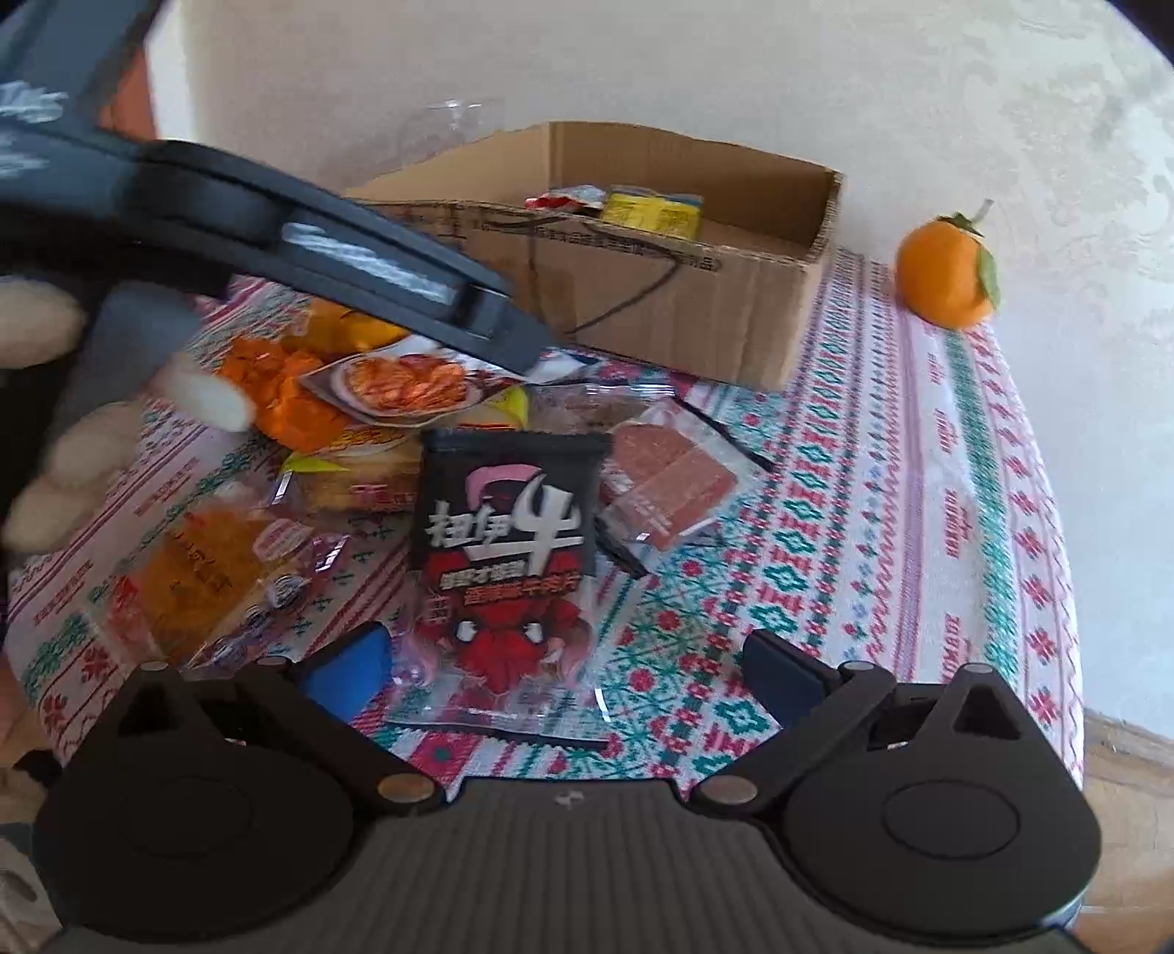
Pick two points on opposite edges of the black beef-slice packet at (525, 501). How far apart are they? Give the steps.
Real span: about 4.9 cm
Endpoints: (417, 498), (596, 504)
Span in the image = sqrt((596 - 417)^2 + (504 - 498)^2) = 179 px
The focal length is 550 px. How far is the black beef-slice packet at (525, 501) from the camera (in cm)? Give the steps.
Distance = focal length * real span / span in the image = 550 * 4.9 / 179 = 15.1 cm
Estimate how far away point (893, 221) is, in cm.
36.2
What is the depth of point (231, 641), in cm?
12.9
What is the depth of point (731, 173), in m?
0.36
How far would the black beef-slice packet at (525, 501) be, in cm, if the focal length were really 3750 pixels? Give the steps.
Distance = focal length * real span / span in the image = 3750 * 4.9 / 179 = 102.7 cm
